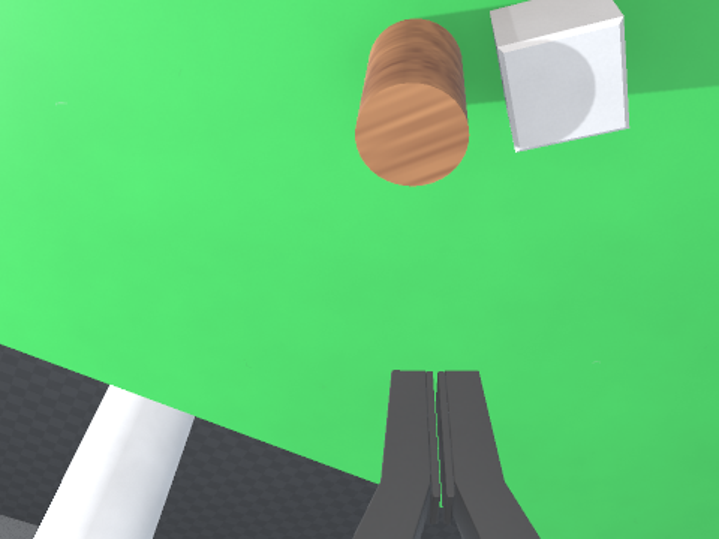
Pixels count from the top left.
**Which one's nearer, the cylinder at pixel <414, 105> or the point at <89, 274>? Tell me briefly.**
Should be the cylinder at pixel <414, 105>.

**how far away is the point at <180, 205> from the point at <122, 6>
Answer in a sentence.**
It comes to 7.2 cm.

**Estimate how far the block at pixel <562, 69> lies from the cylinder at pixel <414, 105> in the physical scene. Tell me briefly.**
Looks like 4.1 cm.

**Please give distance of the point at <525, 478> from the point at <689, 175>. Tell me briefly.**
18.5 cm

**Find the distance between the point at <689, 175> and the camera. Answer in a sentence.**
I'd say 21.9 cm.

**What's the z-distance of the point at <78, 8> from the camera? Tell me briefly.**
About 20.2 cm from the camera.

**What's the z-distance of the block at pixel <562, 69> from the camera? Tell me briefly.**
Approximately 16.8 cm.

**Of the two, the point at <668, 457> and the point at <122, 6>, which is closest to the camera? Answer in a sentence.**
The point at <122, 6> is nearer the lens.

